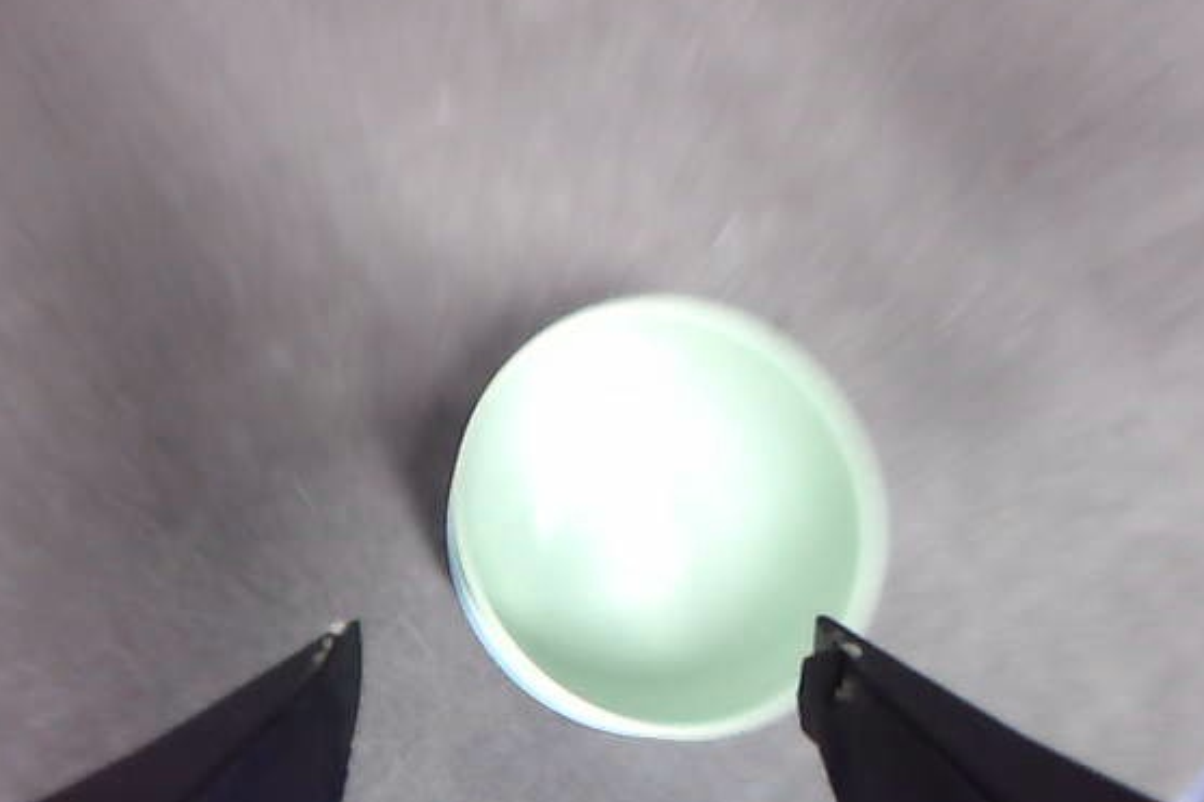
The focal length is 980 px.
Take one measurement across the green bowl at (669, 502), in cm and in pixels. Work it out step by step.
Physical size ≈ 14.5 cm
Opposite edges: (666, 297), (666, 738)
Apparent size = 738 - 297 = 441 px
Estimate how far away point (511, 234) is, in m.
0.413
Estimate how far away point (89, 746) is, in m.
0.331
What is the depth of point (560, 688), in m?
0.310
